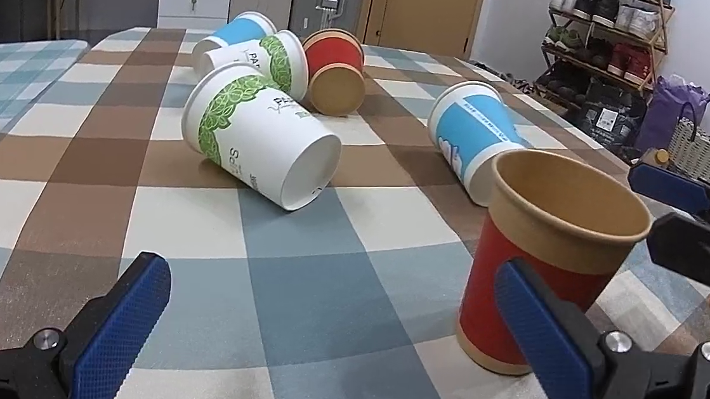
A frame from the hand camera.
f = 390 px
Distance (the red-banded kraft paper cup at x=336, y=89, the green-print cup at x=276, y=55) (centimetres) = 6.5
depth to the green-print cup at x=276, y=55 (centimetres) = 34.2
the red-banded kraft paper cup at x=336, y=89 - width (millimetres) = 49
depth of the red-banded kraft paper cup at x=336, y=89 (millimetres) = 365
